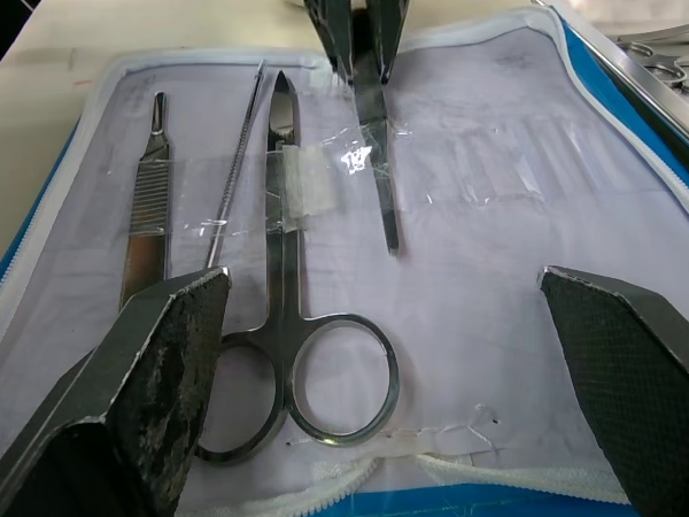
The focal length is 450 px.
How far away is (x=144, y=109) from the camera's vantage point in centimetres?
15.7

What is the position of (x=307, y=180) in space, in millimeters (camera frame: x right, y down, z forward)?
(-11, -22, 129)

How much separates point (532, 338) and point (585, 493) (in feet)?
0.101

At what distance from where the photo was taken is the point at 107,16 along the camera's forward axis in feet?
0.732

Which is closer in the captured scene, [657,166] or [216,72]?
[657,166]

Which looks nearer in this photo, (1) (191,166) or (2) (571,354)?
(2) (571,354)

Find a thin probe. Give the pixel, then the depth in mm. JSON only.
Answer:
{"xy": [235, 172], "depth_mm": 134}

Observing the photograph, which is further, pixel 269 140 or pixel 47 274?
pixel 269 140

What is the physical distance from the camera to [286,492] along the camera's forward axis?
0.081 m

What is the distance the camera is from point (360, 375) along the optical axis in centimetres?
9.6

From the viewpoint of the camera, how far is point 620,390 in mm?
70

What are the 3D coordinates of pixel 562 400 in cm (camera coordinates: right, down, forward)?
(4.3, 2.8, 8.9)

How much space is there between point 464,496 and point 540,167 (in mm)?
94

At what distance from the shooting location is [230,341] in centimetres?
10.1

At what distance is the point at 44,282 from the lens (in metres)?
0.108

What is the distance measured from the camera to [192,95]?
162 mm

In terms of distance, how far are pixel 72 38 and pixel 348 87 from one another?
14.0 centimetres

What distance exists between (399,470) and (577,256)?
0.069m
